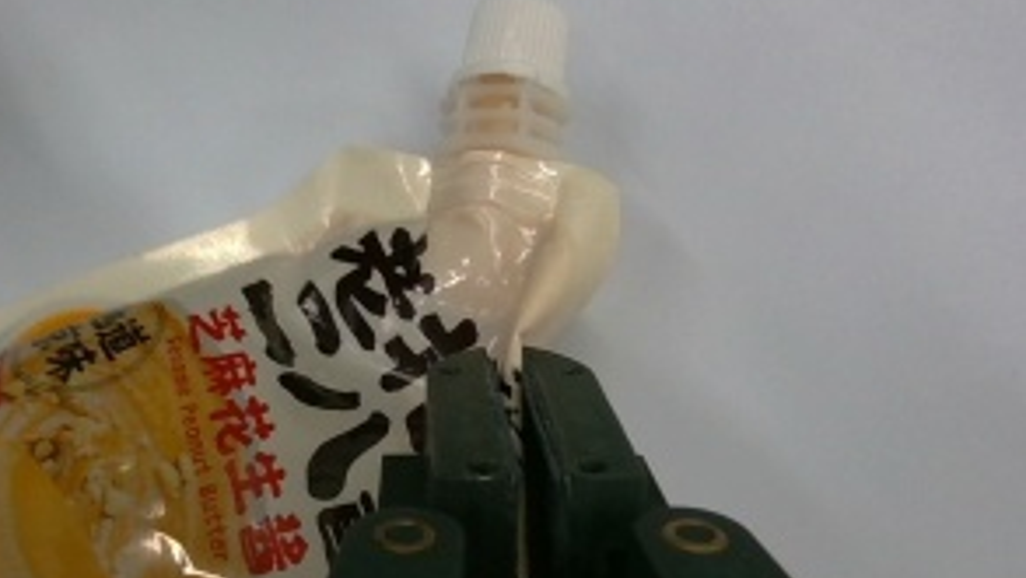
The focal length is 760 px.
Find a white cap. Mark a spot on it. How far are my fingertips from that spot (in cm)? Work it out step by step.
Where the fingertips would meet: at (496, 422), depth ≈ 11.2 cm
White cap: at (516, 26), depth ≈ 10.8 cm
Forward = object depth - fingertip depth = 10.8 - 11.2 = -0.4 cm
Right of the fingertips ≈ 0.3 cm
Down from the fingertips ≈ -5.7 cm
Straight-line distance = √(forward² + right² + down²) = √((-0.4)² + 0.3² + (-5.7)²) = 5.7 cm
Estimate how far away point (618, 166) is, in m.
0.147
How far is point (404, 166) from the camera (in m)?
0.114
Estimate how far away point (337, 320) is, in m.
0.126
